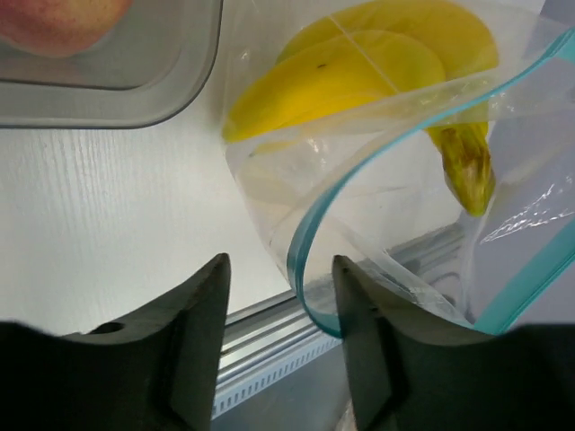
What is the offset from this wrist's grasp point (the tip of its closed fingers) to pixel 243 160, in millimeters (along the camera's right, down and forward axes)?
(-35, -67, 138)

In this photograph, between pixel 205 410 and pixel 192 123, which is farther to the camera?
pixel 192 123

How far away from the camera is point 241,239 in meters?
0.346

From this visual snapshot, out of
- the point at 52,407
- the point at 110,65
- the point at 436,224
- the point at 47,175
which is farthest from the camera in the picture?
the point at 436,224

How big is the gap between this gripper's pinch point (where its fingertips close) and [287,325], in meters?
0.344

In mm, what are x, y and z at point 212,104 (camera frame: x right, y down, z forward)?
(-58, -87, 265)

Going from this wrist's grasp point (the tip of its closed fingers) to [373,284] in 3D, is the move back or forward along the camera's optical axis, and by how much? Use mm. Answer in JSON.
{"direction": "back", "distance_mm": 41}

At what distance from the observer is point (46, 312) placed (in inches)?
9.84

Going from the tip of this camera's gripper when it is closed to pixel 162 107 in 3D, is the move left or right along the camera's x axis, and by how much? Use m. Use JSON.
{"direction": "left", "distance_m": 0.054}

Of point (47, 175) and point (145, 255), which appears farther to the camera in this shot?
point (145, 255)

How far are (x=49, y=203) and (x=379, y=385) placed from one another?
0.755ft

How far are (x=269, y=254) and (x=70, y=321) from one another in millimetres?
189

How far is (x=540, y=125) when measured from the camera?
25.98 inches

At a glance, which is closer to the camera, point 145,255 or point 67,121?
point 67,121

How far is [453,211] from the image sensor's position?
69.1cm

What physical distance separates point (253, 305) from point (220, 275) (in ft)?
0.975

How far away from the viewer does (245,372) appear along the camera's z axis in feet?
1.490

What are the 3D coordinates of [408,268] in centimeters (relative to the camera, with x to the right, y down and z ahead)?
(22.6, 9.3, 66.1)

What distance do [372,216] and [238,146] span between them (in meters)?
0.277

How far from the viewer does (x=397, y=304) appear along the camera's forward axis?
92 millimetres

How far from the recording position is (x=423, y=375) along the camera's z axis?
5.4cm

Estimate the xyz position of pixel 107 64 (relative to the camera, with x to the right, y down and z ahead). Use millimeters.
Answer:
(-81, -69, 155)

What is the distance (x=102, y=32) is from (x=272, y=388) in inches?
19.67

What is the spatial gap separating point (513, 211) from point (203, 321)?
79.7cm

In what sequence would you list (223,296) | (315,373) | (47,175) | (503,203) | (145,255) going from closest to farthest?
1. (223,296)
2. (47,175)
3. (145,255)
4. (315,373)
5. (503,203)

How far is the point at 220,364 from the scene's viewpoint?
0.413 m

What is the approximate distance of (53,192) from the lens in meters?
0.220
